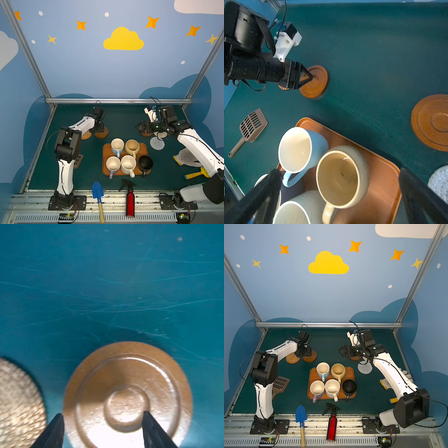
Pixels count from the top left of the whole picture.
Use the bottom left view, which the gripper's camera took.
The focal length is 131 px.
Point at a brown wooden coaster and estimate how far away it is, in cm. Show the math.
Location: (128, 376)
Edges: (65, 394), (191, 394)
Size in pixels = 191 − 65 = 126 px
Actual size ≈ 10.8 cm
Distance = focal length × actual size ÷ size in pixels = 131 × 10.8 ÷ 126 = 11.2 cm
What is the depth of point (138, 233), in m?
0.110
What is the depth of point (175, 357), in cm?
12.0
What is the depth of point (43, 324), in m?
0.114
